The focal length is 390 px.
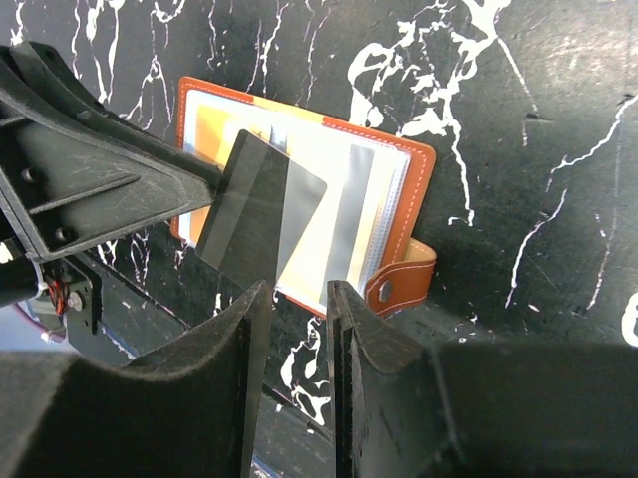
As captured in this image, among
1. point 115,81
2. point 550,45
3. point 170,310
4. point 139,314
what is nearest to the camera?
point 550,45

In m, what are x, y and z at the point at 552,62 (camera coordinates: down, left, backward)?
(-0.065, -0.084, -0.139)

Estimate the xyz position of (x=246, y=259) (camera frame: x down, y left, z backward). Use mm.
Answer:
(10, 42, -227)

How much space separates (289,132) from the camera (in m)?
0.20

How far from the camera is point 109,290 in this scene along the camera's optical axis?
1.169 feet

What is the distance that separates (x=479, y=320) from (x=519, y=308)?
0.059 feet

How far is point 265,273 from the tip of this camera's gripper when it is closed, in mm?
78

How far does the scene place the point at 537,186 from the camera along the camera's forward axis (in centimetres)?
15.1

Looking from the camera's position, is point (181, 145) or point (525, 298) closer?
point (525, 298)

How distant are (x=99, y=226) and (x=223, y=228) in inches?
2.50

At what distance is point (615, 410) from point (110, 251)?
14.23 inches

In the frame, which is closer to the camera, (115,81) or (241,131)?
(241,131)

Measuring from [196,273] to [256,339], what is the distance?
0.18 metres

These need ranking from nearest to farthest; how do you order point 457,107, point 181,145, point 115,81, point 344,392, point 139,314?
1. point 344,392
2. point 457,107
3. point 181,145
4. point 115,81
5. point 139,314

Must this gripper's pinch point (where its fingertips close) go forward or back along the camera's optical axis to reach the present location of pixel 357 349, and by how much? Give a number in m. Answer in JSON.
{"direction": "back", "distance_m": 0.070}

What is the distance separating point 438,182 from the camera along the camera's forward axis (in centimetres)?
17.1

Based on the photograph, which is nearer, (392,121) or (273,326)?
(392,121)

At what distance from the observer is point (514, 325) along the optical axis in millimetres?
169

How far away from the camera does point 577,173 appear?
0.14m

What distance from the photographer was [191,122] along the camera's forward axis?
22.7cm

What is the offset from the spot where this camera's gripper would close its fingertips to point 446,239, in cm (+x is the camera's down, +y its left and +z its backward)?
(-1.8, -6.5, -2.6)

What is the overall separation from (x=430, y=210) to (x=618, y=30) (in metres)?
0.09

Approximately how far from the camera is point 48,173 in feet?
0.59

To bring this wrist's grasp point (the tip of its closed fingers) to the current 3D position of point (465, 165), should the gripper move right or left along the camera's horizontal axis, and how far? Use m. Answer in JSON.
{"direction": "right", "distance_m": 0.069}

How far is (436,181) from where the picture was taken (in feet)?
0.56

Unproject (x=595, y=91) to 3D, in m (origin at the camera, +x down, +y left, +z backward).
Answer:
(-0.053, -0.096, -0.135)

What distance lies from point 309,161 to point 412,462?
0.16 m
